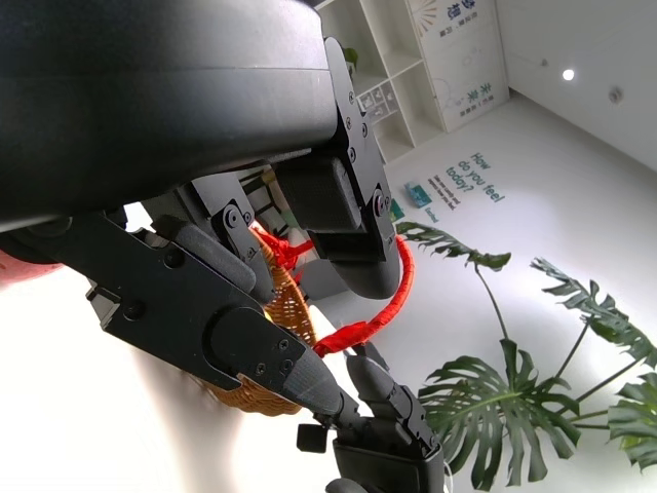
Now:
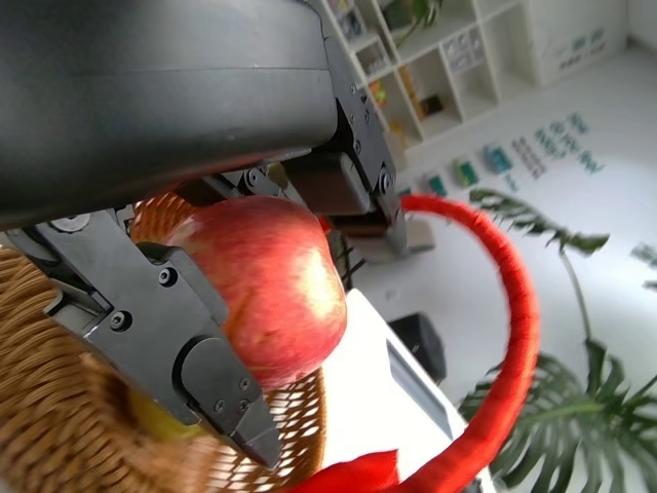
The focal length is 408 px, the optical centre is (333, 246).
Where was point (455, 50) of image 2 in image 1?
[371, 102]
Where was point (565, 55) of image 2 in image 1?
[463, 105]
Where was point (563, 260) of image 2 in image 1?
[479, 277]
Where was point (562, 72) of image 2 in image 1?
[462, 119]
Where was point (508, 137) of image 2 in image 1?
[425, 175]
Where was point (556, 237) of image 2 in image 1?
[471, 259]
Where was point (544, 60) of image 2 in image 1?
[447, 109]
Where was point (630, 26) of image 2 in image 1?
[510, 80]
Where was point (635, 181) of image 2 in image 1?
[530, 207]
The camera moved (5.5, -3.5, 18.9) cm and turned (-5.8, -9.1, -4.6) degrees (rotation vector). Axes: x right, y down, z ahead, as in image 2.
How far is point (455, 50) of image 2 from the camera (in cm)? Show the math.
Same point in image 1: (371, 102)
Lens distortion: small
Corrected for the turn = (371, 102) rotated by (5.8, 9.1, 4.6) degrees = (455, 55)
Shift in y = 55 - 50 = 5 px, too small to triangulate
Depth: about 349.0 cm
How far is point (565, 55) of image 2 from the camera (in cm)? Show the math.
Same point in image 1: (463, 105)
Lens distortion: small
Corrected for the turn = (463, 105) rotated by (5.8, 9.1, 4.6) degrees = (561, 60)
Shift in y = 60 - 55 = 5 px, too small to triangulate
Depth: about 335.9 cm
